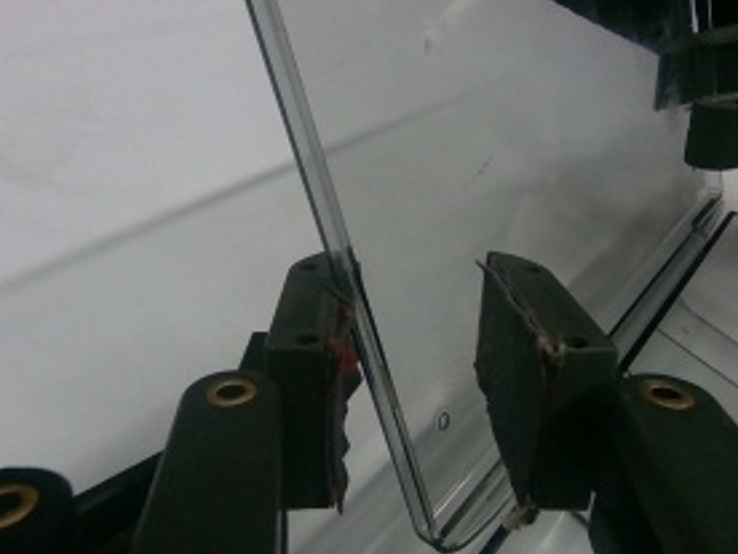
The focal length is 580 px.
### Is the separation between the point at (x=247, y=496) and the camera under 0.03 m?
no

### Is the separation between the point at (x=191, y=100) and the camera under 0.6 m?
yes

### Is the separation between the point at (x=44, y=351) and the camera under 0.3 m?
yes

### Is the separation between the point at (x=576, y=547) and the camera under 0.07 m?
no

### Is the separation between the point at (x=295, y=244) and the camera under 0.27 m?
yes

